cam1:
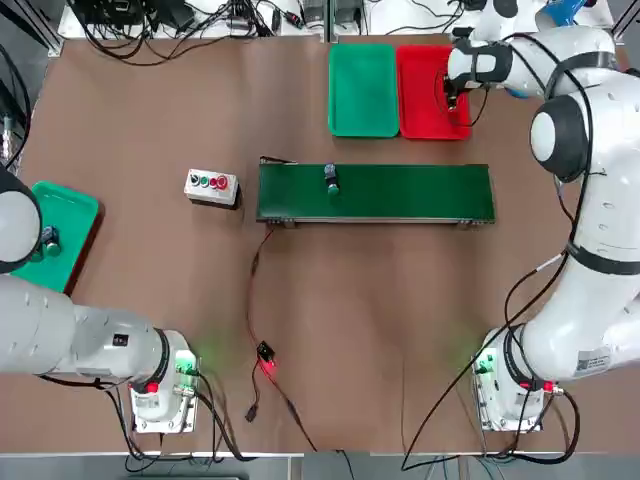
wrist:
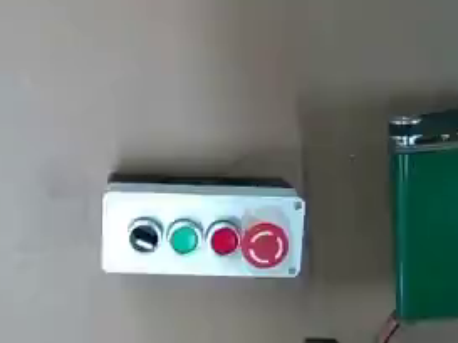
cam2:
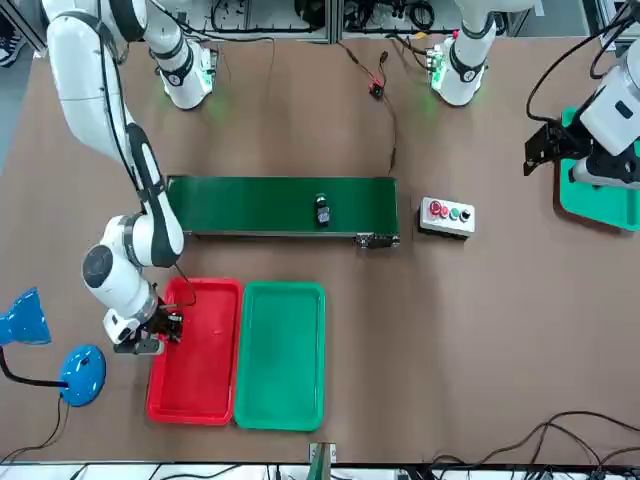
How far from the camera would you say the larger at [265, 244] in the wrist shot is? Around 21.0 in
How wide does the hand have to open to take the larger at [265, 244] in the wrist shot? Around 1.5 in
